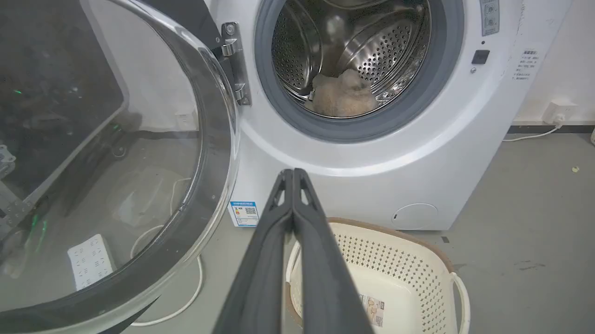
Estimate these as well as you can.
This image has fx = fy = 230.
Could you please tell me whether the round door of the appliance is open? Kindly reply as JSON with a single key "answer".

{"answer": "yes"}

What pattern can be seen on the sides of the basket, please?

Rows of small holes

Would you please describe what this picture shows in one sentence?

A dark gripper points towards a white front-loading washing machine with its door open and a light-coloured, soft-looking item inside the drum, with a cream basket on the grey floor in front.

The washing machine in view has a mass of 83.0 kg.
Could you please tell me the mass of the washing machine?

83.0 kg

Can you measure the cream perforated laundry basket at pixel (418, 259) to the spot at (353, 206)? (in millimetres)

about 182 mm

